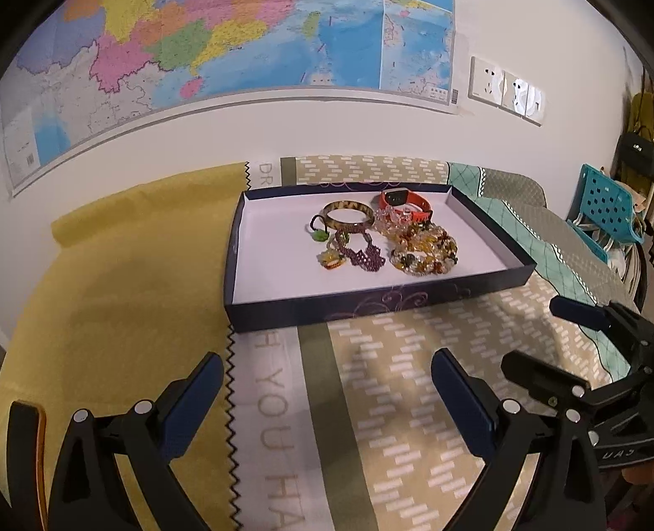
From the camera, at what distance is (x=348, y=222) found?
0.962 feet

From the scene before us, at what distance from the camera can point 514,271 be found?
7.90 inches

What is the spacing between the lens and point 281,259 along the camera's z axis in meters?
0.241

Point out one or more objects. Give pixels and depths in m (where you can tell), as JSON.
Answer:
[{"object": "purple beaded necklace", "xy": [361, 256]}, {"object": "brown bangle", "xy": [348, 214]}, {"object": "yellow cloth", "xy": [115, 307], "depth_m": 0.187}, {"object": "dark blue tray", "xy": [358, 305], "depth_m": 0.181}, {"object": "orange smartwatch", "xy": [402, 201], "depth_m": 0.332}, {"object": "blue chair", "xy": [605, 206]}]

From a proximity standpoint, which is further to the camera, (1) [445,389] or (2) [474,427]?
(1) [445,389]

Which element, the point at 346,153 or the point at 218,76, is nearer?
the point at 218,76

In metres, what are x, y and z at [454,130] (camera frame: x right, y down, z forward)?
(0.232, -0.252, 0.383)

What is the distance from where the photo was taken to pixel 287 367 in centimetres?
15.9

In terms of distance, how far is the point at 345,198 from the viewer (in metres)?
0.321

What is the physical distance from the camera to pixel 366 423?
0.425 ft

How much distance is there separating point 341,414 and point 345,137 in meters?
0.373

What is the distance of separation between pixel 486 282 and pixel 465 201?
166 mm

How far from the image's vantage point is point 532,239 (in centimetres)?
29.7

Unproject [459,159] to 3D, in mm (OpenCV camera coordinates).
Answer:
(256, -209, 420)

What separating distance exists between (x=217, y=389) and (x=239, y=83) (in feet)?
1.226

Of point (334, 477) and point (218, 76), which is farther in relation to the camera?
point (218, 76)

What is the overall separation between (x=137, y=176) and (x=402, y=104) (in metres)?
0.444

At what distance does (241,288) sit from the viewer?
0.210 meters
